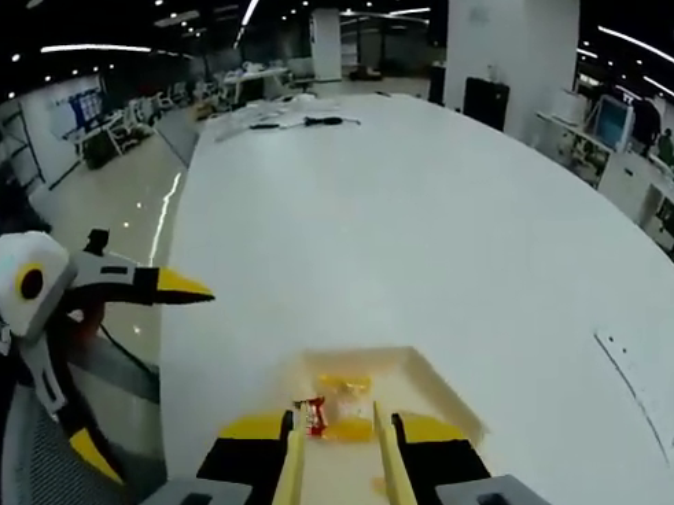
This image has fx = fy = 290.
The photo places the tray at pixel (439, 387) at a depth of 0.241 m.
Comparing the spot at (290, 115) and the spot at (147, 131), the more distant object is the spot at (147, 131).
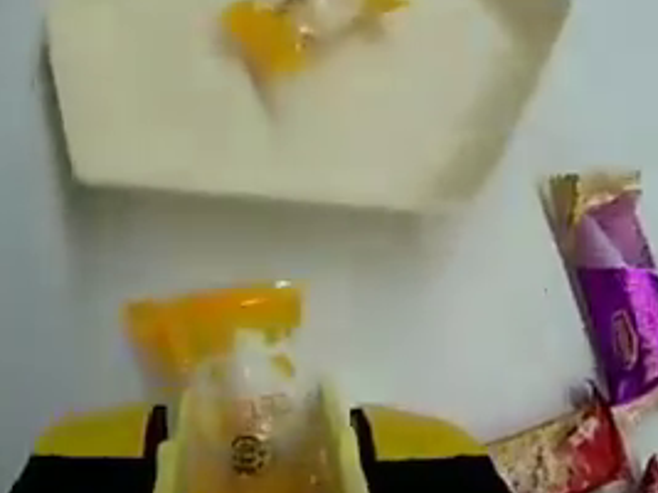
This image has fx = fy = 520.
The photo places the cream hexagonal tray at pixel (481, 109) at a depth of 0.185 m.
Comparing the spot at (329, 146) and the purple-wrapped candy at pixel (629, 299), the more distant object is the spot at (329, 146).
